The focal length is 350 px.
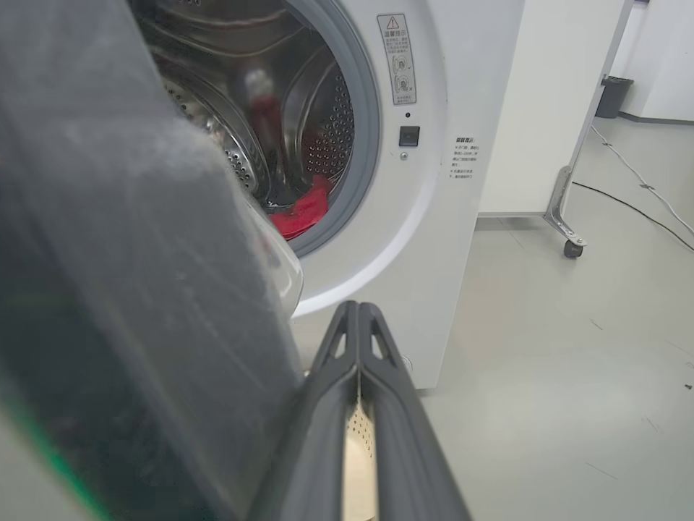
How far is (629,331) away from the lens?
0.809 meters

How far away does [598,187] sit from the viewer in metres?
1.576

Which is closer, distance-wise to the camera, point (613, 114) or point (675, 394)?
point (675, 394)

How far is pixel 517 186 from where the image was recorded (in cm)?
110.7

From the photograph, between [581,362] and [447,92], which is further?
[581,362]

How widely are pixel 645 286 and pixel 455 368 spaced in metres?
0.704

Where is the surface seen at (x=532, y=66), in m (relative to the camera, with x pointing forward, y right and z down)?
(0.904, 0.480, -0.502)

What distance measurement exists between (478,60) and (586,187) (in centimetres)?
156.6

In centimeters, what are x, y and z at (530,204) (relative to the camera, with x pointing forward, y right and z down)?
(115.3, 60.8, -18.5)

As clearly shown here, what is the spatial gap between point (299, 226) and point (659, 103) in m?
3.453

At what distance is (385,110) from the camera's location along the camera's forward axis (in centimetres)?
37.6

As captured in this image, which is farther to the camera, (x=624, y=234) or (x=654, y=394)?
(x=624, y=234)

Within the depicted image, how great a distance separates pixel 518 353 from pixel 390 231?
0.505 metres

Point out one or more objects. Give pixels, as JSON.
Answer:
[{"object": "door", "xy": [81, 290]}]

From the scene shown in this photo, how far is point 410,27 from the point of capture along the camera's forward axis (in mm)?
334

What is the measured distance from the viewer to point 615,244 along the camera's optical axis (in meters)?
1.147

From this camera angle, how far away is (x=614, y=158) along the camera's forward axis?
194.2cm

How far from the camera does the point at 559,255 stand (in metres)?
1.086
